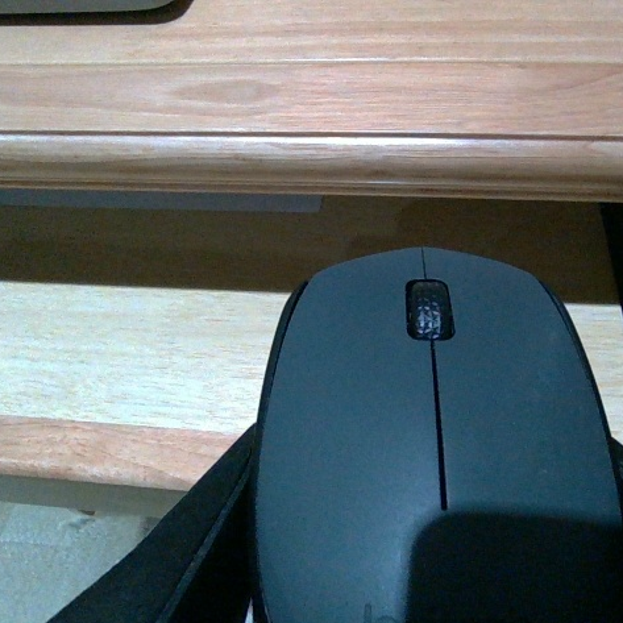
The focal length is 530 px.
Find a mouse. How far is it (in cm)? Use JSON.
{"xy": [436, 493], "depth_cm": 7.4}
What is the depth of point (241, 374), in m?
0.211
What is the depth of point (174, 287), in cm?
24.1
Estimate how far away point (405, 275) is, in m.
0.099
